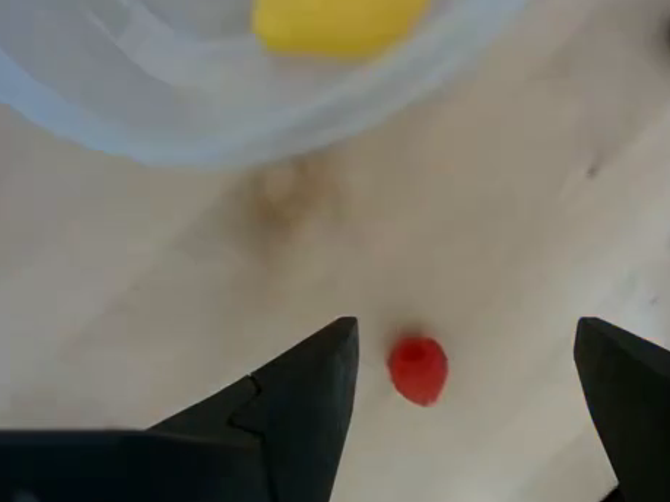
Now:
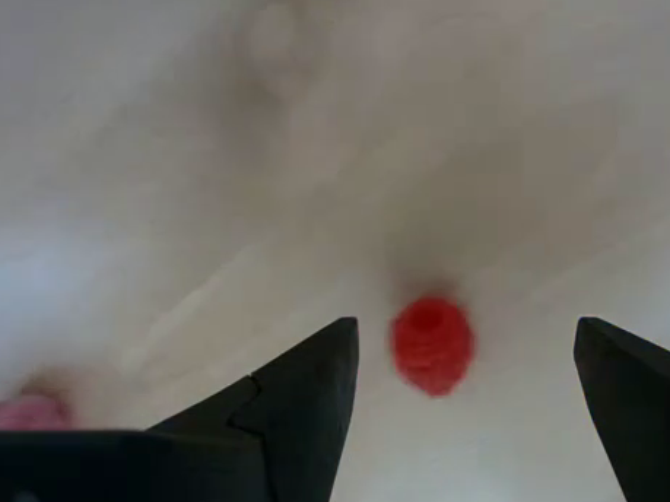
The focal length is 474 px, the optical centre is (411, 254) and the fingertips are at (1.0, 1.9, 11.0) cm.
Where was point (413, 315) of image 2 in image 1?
[403, 352]
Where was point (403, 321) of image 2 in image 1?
[395, 356]
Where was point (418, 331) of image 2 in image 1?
[408, 362]
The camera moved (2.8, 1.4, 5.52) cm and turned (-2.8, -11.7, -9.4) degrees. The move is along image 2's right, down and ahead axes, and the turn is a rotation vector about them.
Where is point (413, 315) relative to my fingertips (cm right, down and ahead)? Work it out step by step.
Match in image 1: (403, 352)
Lens distortion: small
With the camera's turn undone = (403, 352) rotated by (2.8, 11.7, 9.4) degrees = (486, 335)
Shift in x = 486 - 413 = 73 px
Pixels from centre = 486 - 411 = 75 px
Depth = (focal length · move right - pixels from centre · move ahead) / shift = (474 · 2.8 - 75 · 5.52) / 73 = (1327.2 - 414) / 73 = 913.2 / 73 = 12.5 cm
Right of the camera = (x - centre x) · depth / focal length = (413 - 411) · 12.5 / 474 = 0.1 cm
Down from the camera = (y - centre y) · depth / focal length = (315 - 254) · 12.5 / 474 = 1.6 cm
Offset = (right, down, depth) - fingertips = (0.1, 1.6, 12.5) - (1.0, 1.9, 11.0) = (-0.9, -0.3, 1.5) cm
Between the fingers? no
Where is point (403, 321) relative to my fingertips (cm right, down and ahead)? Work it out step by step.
Match in image 1: (395, 356)
Lens distortion: small
With the camera's turn undone = (395, 356) rotated by (2.8, 11.7, 9.4) degrees = (477, 337)
Shift in x = 477 - 403 = 74 px
Pixels from centre = 477 - 411 = 66 px
Depth = (focal length · move right - pixels from centre · move ahead) / shift = (474 · 2.8 - 66 · 5.52) / 74 = (1327.2 - 364.32) / 74 = 962.88 / 74 = 13.0 cm
Right of the camera = (x - centre x) · depth / focal length = (403 - 411) · 13.0 / 474 = -0.2 cm
Down from the camera = (y - centre y) · depth / focal length = (321 - 254) · 13.0 / 474 = 1.8 cm
Offset = (right, down, depth) - fingertips = (-0.2, 1.8, 13.0) - (1.0, 1.9, 11.0) = (-1.2, -0.1, 2.0) cm
Between the fingers? no
